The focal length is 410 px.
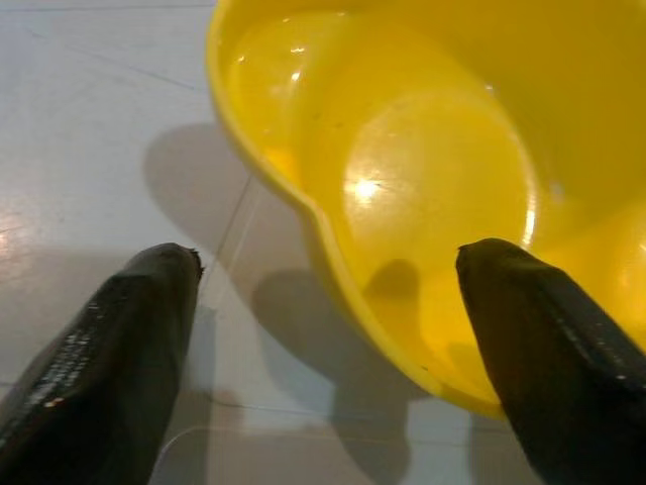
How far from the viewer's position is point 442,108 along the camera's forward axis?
0.147m

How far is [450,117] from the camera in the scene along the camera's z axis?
0.147 meters

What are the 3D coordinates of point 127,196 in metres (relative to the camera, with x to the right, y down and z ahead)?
(-0.061, -0.012, 0.127)

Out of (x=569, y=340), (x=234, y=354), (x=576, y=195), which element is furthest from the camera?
(x=576, y=195)

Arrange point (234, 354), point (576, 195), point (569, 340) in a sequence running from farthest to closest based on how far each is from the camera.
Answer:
point (576, 195), point (234, 354), point (569, 340)

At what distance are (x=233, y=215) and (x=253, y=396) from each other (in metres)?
0.056

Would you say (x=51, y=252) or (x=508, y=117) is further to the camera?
(x=508, y=117)

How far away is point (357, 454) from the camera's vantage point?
10.7 cm

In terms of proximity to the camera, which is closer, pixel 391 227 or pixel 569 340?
pixel 569 340

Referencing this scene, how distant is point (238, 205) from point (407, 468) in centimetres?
9.2

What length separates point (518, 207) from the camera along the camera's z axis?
148 millimetres

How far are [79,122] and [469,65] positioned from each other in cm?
13.6

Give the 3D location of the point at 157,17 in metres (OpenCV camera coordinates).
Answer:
(-0.068, -0.090, 0.168)

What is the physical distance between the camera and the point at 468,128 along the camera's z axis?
0.148m

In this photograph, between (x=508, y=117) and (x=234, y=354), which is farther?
(x=508, y=117)

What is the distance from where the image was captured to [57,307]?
0.106 m

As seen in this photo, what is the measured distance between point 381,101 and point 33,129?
0.114m

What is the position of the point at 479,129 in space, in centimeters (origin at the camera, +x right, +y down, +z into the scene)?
(5.8, -3.9, 14.9)

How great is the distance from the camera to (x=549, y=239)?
0.149m

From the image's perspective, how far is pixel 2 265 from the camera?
107 millimetres

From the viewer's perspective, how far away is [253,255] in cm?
13.0

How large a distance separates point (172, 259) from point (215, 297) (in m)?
0.036

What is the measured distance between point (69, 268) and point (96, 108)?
0.196 feet
